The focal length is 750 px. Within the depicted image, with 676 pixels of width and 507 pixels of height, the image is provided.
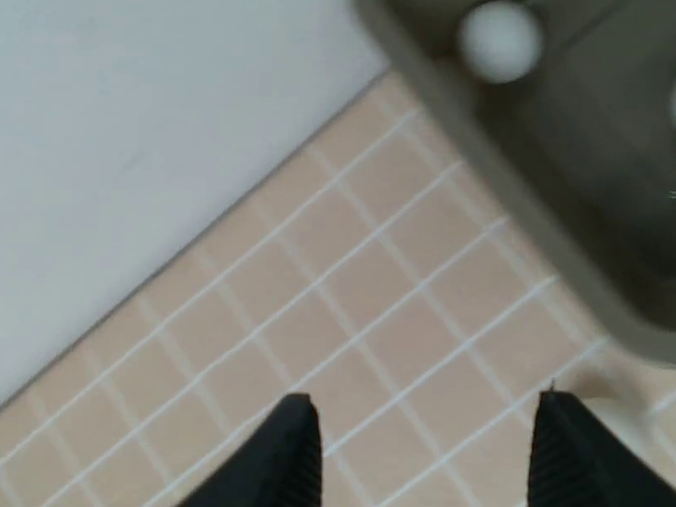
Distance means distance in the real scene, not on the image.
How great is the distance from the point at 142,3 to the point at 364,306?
0.638ft

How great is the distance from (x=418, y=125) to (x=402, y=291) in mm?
93

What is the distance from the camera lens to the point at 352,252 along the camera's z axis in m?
0.42

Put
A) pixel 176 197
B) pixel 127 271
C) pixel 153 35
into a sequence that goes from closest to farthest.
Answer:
pixel 153 35 < pixel 176 197 < pixel 127 271

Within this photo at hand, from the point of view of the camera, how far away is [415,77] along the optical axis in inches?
12.90

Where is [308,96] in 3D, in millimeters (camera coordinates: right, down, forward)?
(-15, -84, 405)

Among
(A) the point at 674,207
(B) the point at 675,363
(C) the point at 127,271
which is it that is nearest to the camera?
(B) the point at 675,363

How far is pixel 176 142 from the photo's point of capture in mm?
377

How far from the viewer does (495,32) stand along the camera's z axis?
1.207 feet

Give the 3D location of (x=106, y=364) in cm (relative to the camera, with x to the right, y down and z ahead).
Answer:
(-14.1, 6.8, 47.6)

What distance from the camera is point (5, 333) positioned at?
1.448 feet

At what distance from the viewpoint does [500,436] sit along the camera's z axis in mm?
378

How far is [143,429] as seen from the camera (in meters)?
0.46

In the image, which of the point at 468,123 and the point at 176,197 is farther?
the point at 176,197

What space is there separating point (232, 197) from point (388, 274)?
0.348ft

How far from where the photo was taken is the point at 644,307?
0.974 ft

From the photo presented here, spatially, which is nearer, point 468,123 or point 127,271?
point 468,123

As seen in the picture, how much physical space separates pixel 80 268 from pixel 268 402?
126 millimetres

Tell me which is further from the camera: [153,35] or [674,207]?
[674,207]

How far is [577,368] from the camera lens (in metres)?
0.37

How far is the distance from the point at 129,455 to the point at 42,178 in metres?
0.19

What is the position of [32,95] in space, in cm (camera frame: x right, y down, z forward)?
(-11.7, -6.1, 30.3)
